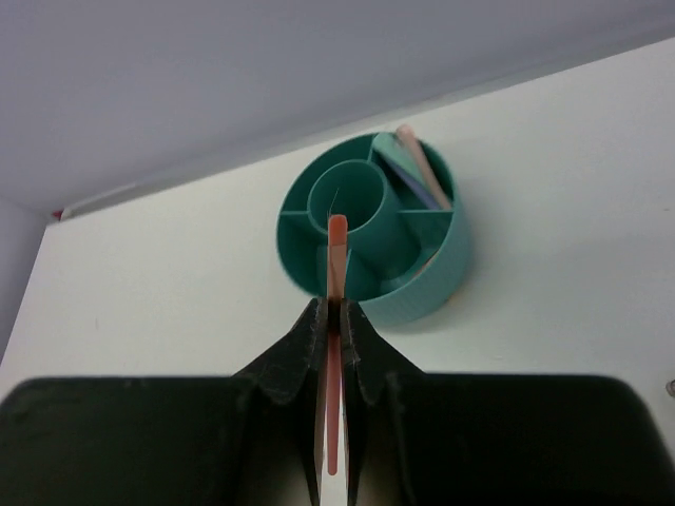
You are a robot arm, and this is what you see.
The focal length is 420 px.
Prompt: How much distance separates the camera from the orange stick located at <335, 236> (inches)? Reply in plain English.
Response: Looking through the camera, the orange stick located at <335, 236> is about 5.7 in away.

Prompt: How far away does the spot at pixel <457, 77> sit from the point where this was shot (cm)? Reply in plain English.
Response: The spot at pixel <457, 77> sits 45.4 cm from the camera.

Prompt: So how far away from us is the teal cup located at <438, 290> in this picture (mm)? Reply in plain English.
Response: The z-distance from the camera to the teal cup located at <438, 290> is 313 mm.

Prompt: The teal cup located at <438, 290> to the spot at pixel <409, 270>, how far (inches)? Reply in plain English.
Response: The spot at pixel <409, 270> lies at a distance from the teal cup located at <438, 290> of about 1.7 in.

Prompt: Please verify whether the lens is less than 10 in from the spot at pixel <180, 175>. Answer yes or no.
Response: no

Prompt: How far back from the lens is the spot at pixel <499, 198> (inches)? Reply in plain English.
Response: Measured from the camera, the spot at pixel <499, 198> is 14.8 in away.

